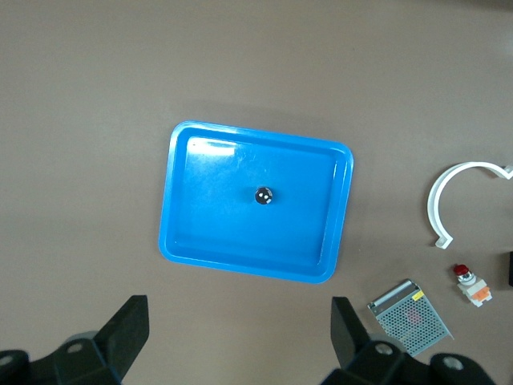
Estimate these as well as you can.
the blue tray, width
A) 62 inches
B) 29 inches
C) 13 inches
C

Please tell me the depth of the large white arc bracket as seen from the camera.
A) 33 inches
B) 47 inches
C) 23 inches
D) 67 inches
C

